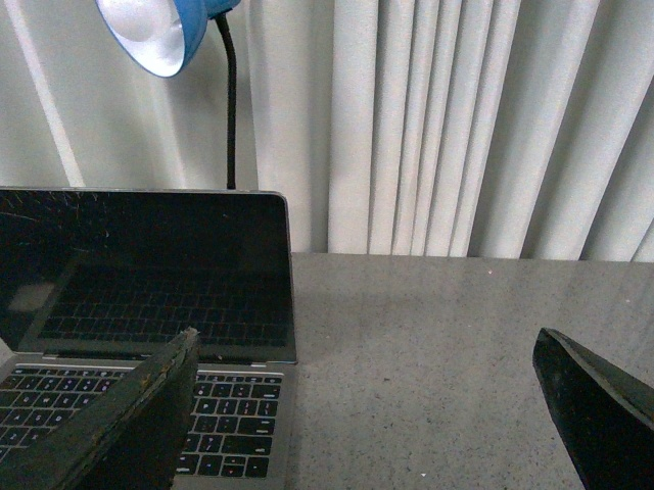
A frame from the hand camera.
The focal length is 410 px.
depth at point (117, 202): 30.2 centimetres
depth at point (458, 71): 47.3 centimetres
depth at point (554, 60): 46.7 centimetres
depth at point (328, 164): 59.0 centimetres
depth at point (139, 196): 29.7 centimetres
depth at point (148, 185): 64.2 centimetres
